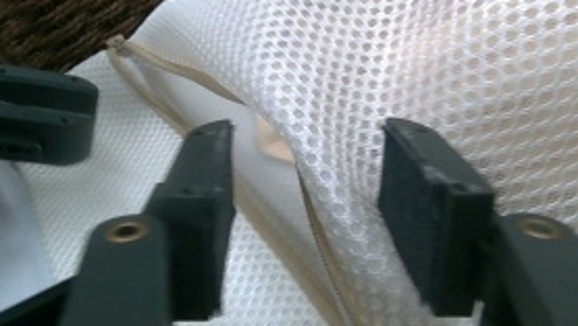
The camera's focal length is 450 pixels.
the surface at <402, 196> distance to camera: 92 mm
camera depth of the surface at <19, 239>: 209 mm
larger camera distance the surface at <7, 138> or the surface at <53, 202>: the surface at <53, 202>
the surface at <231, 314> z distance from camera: 160 mm
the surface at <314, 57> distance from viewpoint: 132 mm
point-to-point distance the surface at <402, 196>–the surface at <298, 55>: 59 mm
